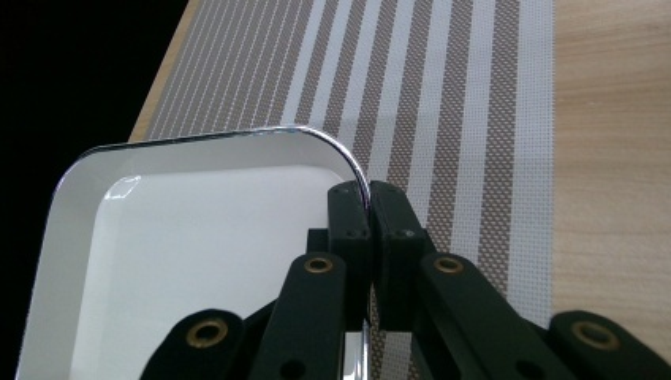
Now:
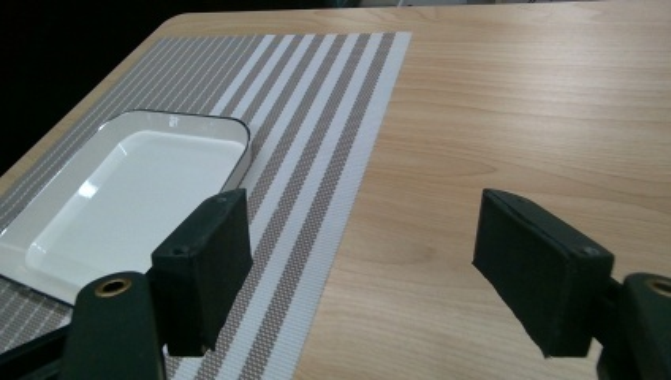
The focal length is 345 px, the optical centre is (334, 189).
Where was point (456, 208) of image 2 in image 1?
out of view
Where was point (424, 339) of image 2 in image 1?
out of view
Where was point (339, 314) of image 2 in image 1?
hidden
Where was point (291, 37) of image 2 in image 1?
out of view
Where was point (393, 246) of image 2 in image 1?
[653, 205]
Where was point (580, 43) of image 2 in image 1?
out of view
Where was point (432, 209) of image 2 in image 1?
out of view
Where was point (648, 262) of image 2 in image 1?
out of view
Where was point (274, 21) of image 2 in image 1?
out of view
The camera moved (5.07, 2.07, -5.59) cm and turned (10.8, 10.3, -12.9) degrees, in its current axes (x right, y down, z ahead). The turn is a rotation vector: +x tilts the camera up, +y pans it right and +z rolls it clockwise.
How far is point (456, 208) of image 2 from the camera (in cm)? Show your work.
Same point in image 1: out of view, so can't triangulate
Depth ≈ 19.3 cm
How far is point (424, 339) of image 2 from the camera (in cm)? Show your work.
Same point in image 1: out of view, so can't triangulate
Depth ≈ 15.8 cm
